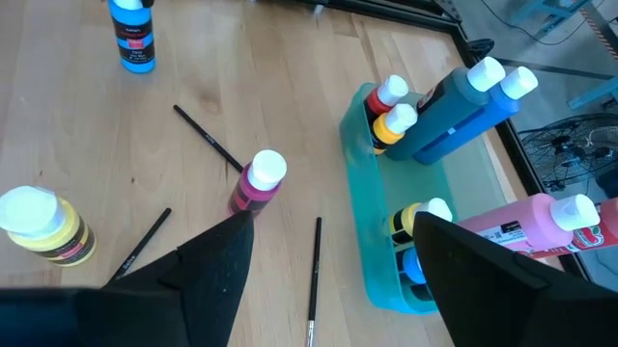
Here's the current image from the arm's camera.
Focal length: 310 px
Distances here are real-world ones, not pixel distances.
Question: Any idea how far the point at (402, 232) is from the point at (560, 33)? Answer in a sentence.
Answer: The point at (402, 232) and the point at (560, 33) sit about 4083 millimetres from each other.

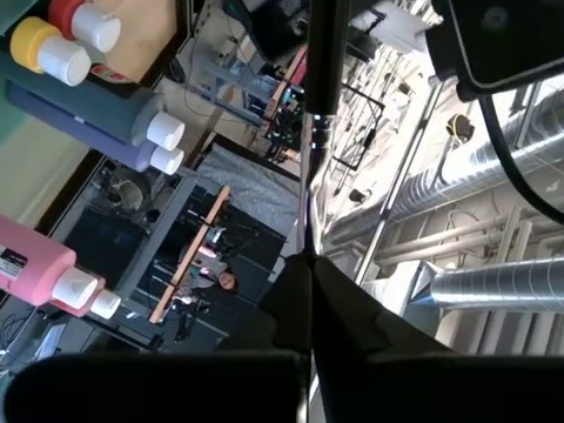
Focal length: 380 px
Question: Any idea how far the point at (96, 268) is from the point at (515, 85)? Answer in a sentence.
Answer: The point at (96, 268) and the point at (515, 85) sit about 2955 millimetres from each other.

